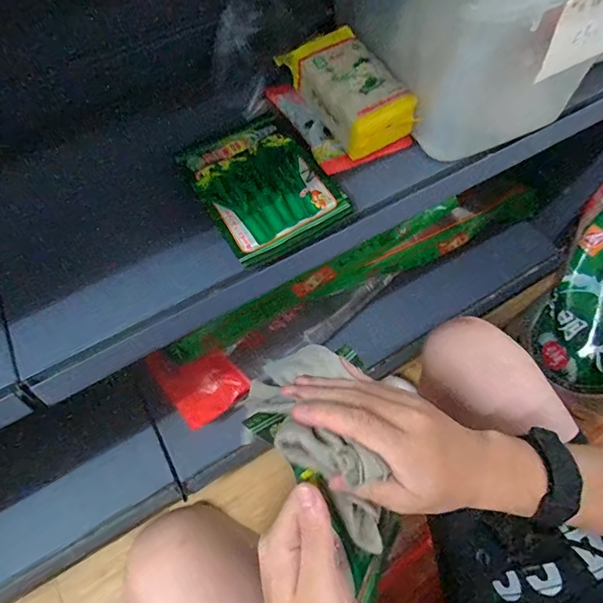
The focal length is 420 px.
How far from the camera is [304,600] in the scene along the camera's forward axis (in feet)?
0.795

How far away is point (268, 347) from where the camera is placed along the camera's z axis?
775mm

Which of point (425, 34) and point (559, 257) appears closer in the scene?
point (425, 34)

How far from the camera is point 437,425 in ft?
0.958

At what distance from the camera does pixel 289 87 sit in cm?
53.5

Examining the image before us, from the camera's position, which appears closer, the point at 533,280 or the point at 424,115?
the point at 424,115

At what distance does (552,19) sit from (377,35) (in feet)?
0.746

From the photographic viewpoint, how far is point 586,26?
0.365 m

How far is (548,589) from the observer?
15.30 inches

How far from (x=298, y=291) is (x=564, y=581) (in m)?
0.492

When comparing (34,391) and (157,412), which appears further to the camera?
(157,412)

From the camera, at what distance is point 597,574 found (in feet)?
1.230

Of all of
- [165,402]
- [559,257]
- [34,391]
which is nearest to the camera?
[34,391]

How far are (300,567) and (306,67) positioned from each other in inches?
18.88

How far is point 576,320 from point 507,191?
316 mm

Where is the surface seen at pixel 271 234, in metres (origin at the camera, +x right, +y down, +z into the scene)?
(-0.031, -0.069, 0.436)

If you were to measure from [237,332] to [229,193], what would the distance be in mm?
345

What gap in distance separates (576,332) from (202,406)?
0.632 metres

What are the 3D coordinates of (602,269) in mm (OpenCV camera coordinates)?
(473, -51, 667)

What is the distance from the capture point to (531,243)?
35.97 inches

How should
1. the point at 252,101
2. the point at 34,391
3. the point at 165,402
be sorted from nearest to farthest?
the point at 34,391 → the point at 252,101 → the point at 165,402

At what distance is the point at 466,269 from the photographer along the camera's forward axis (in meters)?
0.908

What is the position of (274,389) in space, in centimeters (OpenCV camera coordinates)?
(-2.1, 6.9, 33.4)
